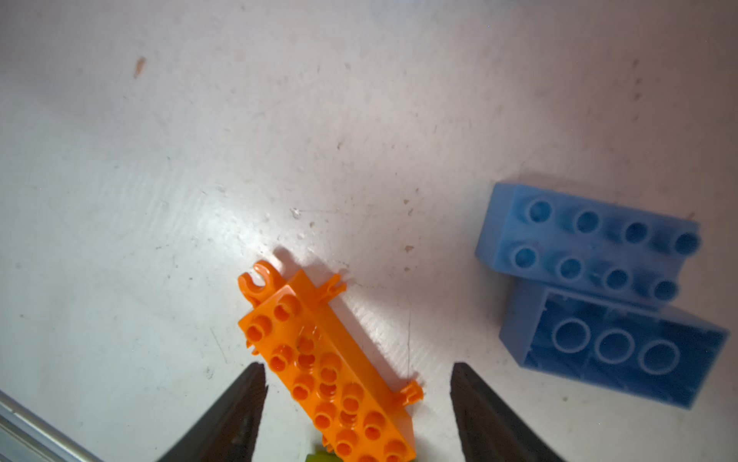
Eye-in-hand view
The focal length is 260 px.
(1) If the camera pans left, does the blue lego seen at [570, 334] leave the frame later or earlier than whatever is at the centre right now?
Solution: earlier
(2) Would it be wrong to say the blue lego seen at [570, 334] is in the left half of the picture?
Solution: yes
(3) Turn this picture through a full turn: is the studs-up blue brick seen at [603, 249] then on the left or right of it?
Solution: right
